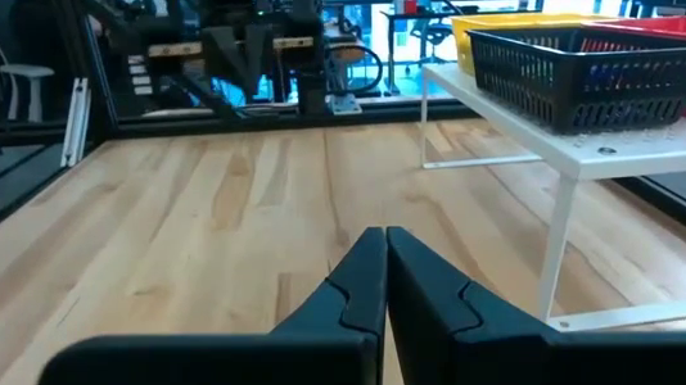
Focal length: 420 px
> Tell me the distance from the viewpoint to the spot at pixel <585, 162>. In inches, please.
9.2 inches.
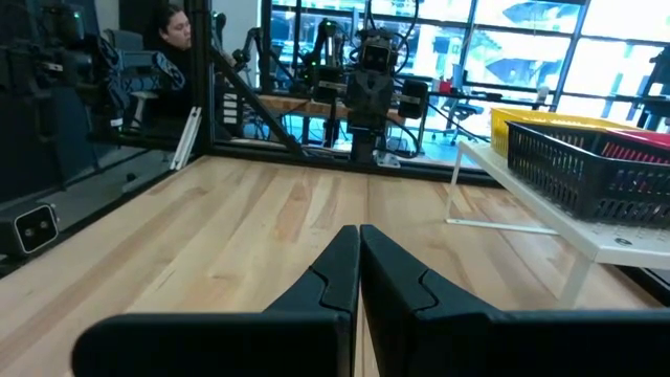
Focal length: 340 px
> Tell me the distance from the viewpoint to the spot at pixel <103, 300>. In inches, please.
12.9 inches.
